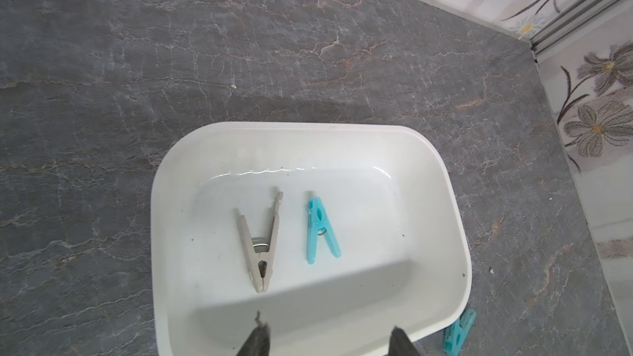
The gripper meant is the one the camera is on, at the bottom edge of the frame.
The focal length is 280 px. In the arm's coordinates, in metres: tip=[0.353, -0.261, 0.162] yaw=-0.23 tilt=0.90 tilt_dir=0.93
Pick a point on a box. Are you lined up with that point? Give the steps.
Box: pixel (309, 128)
Spot straight below the gripper: (243, 308)
Error right in the picture ≈ 0.025 m
Error up in the picture ≈ 0.123 m
Picture right, in the arm's axes = (cos(yaw), sin(yaw)) = (cos(-0.23), sin(-0.23)) = (0.974, -0.228)
Picture up, in the arm's axes = (-sin(yaw), cos(yaw)) = (0.228, 0.974)
Move = error right × picture right + error up × picture up = 0.025 × (0.974, -0.228) + 0.123 × (0.228, 0.974) = (0.052, 0.114) m
Target = tip + move = (0.353, -0.261) + (0.052, 0.114) = (0.405, -0.147) m
Distance to move = √(0.052² + 0.114²) = 0.125 m
Lined up (within 0.02 m)? 0.125 ≥ 0.02, so no
